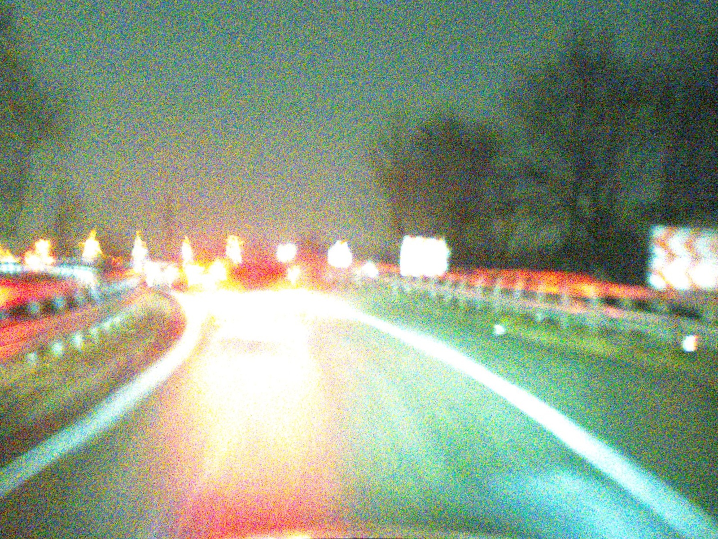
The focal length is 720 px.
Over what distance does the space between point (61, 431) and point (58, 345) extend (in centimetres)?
498

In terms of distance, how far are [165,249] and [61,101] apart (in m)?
34.0

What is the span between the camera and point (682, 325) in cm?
1063

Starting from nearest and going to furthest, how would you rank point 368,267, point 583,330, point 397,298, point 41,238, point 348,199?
1. point 583,330
2. point 397,298
3. point 368,267
4. point 348,199
5. point 41,238

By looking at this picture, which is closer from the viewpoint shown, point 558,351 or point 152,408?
point 152,408

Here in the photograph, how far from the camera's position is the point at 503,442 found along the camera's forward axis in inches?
252

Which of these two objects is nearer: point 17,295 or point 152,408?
point 152,408

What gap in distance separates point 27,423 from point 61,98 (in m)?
24.8

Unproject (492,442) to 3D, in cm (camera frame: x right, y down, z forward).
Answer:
(115, 142, 628)

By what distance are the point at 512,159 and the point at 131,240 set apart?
4135cm

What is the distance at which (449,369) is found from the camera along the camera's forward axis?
10.5m

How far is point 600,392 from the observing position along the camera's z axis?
8810 mm

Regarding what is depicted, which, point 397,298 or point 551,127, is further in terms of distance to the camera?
point 551,127

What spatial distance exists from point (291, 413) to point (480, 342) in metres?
7.30

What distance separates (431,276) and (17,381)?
67.3 ft

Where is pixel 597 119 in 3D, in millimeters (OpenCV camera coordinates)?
(9150, -5500, 27789)

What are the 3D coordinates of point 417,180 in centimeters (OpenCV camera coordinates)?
(225, -329, 2802)

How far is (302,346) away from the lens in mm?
12337

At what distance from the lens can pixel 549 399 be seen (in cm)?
810

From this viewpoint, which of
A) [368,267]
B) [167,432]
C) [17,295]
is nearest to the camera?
[167,432]

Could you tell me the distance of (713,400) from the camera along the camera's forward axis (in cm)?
816

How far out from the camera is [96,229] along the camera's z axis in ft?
219

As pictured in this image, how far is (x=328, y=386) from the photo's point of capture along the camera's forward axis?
362 inches
